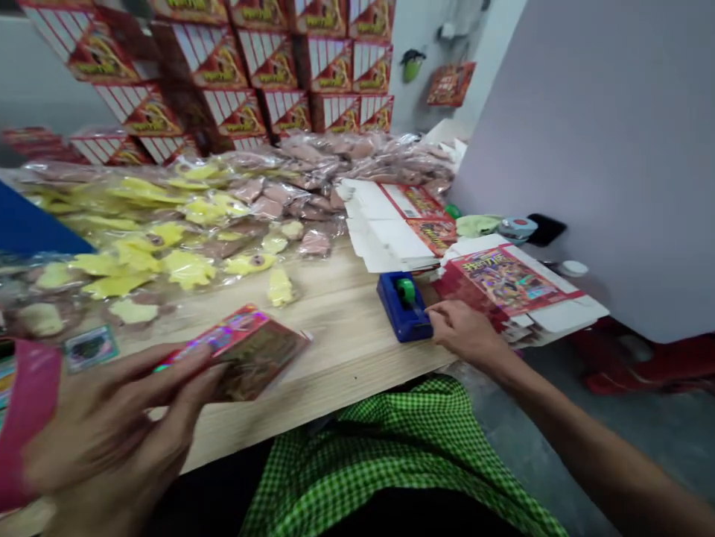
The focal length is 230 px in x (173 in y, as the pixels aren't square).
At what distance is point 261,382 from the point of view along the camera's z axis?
10.84 inches

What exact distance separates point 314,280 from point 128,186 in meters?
0.50

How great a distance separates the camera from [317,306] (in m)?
0.44

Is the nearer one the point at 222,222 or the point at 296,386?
the point at 296,386

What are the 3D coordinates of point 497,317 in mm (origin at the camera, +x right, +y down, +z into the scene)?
(208, 96, 336)

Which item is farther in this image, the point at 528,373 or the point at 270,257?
the point at 270,257

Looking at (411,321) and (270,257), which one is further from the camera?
(270,257)

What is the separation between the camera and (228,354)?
0.19 meters

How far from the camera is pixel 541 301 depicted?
32.1cm

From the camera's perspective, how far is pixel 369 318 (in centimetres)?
42.9

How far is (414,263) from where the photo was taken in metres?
0.44

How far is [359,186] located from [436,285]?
1.249ft

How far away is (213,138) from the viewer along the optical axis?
3.210 feet

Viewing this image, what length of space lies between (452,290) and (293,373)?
12.42 inches

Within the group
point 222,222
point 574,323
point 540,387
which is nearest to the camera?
point 540,387

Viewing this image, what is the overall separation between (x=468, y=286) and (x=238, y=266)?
1.522 ft

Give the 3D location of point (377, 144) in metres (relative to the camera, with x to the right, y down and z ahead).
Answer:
(0.063, -0.504, 0.717)

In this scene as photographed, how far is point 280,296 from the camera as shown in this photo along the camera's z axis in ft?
1.48

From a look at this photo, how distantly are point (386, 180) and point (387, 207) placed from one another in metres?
0.15

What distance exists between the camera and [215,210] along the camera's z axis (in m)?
0.50

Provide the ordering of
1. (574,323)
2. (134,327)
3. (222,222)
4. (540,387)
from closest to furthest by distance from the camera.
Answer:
(540,387) → (574,323) → (134,327) → (222,222)

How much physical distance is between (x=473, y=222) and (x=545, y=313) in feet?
1.06

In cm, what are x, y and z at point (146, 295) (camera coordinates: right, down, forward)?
(-38.9, 6.7, 45.2)
